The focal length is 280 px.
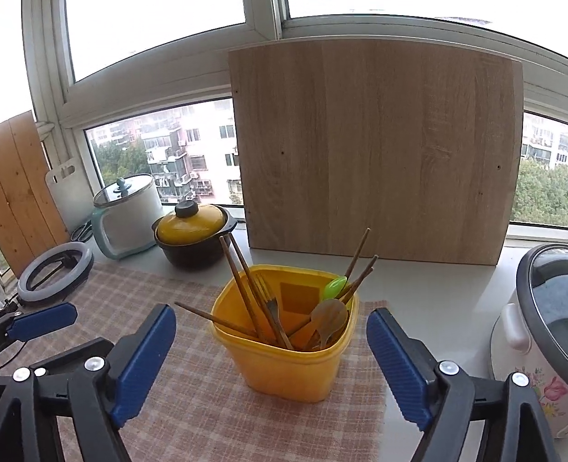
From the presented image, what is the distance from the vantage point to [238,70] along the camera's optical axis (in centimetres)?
45.6

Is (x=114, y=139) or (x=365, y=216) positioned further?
(x=114, y=139)

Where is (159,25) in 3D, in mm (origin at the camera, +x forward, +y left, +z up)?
(484, 284, 486)

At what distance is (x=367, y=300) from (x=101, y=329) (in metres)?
0.493

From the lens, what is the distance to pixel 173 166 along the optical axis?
0.735 m

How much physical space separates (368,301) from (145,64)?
0.686 meters

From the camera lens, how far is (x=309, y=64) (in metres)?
0.423

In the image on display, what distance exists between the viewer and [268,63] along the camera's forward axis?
1.437 ft

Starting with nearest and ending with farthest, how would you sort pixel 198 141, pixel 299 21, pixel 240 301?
pixel 240 301 < pixel 299 21 < pixel 198 141

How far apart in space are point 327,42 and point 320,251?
1.333 feet

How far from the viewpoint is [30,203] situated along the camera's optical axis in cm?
57.2

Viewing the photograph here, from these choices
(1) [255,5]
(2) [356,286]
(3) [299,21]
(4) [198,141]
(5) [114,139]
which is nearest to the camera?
(2) [356,286]

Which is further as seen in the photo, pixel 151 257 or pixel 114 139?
pixel 114 139

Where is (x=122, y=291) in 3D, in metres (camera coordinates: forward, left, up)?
(0.518, 0.340, -0.129)

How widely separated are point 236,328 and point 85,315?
0.401 meters

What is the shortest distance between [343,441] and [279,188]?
442mm

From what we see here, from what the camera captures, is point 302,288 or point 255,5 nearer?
point 302,288

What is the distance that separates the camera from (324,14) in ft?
1.444

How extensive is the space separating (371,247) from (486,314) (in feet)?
0.875

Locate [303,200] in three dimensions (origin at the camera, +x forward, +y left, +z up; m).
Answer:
(0.540, -0.038, 0.059)

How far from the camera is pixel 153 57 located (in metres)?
0.501

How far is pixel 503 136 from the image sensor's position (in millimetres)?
375

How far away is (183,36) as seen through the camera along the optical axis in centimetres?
48.7
